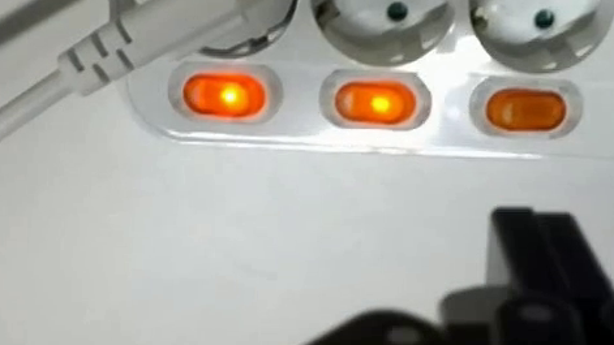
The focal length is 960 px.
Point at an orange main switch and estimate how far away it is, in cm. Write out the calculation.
Pixel: (520, 110)
Opposite edges: (485, 110), (567, 110)
Size in pixels = 567 - 485 = 82 px
Actual size ~ 2.3 cm
Depth = focal length * actual size / size in pixels = 960 * 2.3 / 82 = 26.9 cm
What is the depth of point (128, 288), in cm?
32.9
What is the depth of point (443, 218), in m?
0.32
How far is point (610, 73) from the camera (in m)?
0.26
